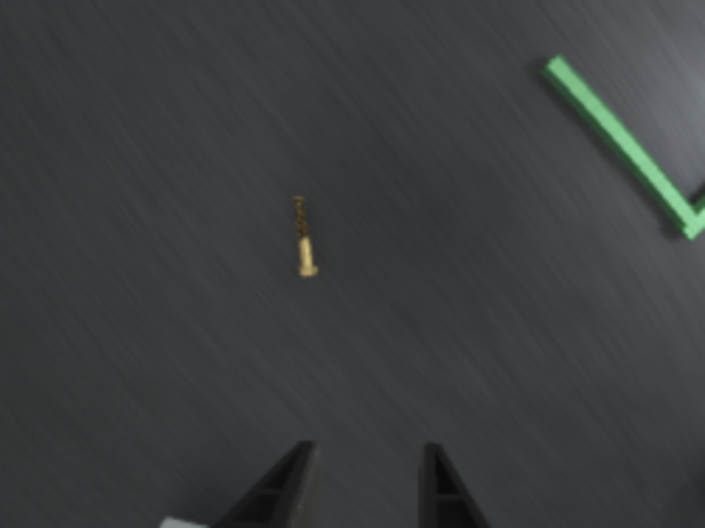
[request] So how far away from us is the bolt at (x=304, y=240) in this picture? (Unit: centimeters) Digits only.
[reply] 17.9
[request] In this picture, how far from the camera is the hex key at (x=641, y=158)? (Unit: centimeters) Digits only.
[reply] 16.1
[request] how far apart the hex key at (x=641, y=158) and point (x=153, y=18)
(Unit: centimeters) Digits only.
[reply] 14.7
[request] Taking depth into account, what's the distance between the bolt at (x=304, y=240) and point (x=133, y=237)? (Unit: centimeters) Digits only.
[reply] 5.5
[request] Point (x=476, y=234) — depth? (Unit: centimeters) Digits only.
[reply] 17.7
[request] Range to point (x=133, y=237)? (Unit: centimeters) Digits only.
[reply] 18.8
[request] Is point (x=515, y=436) nearer the camera than point (x=655, y=57) is? Yes or no?
[reply] no
[request] Measure point (x=655, y=57) to point (x=515, y=436), straight line. (Unit: centimeters) Digits only.
[reply] 12.3
